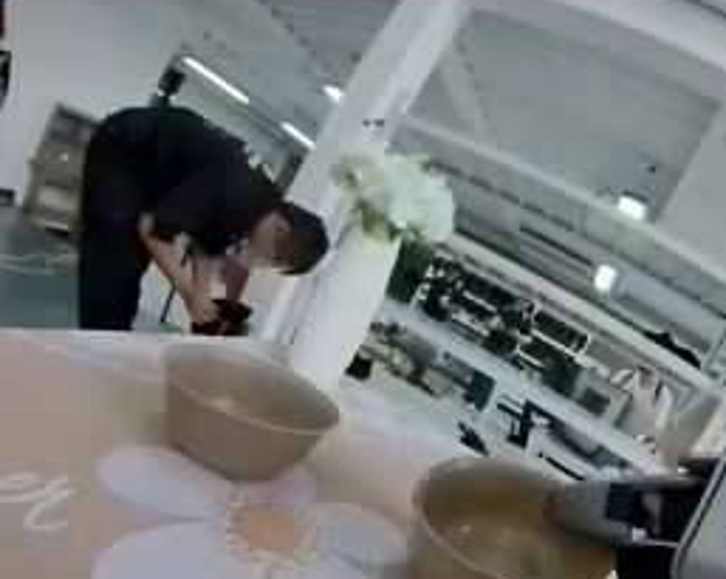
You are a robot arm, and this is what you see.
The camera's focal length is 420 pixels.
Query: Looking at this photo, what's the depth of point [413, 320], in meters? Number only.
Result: 2.041
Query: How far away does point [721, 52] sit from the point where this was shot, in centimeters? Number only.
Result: 141.2
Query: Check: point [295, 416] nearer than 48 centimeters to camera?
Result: Yes
